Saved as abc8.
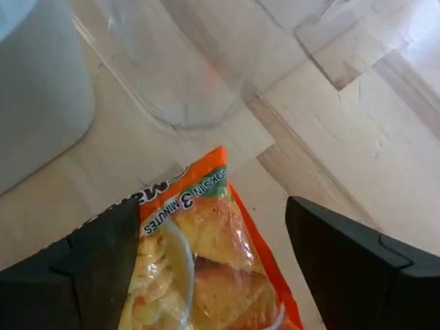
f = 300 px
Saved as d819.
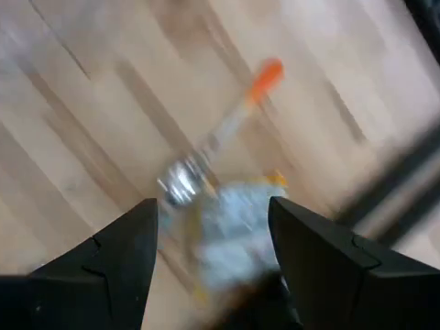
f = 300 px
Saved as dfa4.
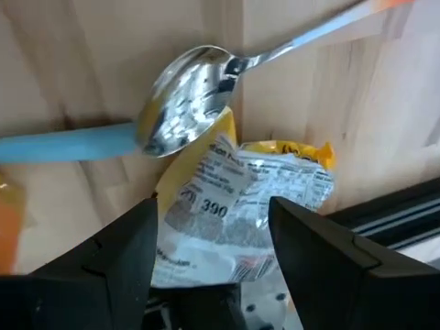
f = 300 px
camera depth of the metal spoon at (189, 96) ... 0.14 meters
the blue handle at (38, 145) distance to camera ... 0.13 meters
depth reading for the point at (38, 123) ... 0.14 meters
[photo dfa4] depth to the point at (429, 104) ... 0.23 meters
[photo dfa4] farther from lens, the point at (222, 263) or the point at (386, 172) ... The point at (386, 172)
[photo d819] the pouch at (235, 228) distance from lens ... 0.33 meters
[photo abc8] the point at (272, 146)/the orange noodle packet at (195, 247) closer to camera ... The orange noodle packet at (195, 247)
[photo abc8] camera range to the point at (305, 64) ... 0.16 meters
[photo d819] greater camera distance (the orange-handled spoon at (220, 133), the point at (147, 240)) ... The orange-handled spoon at (220, 133)
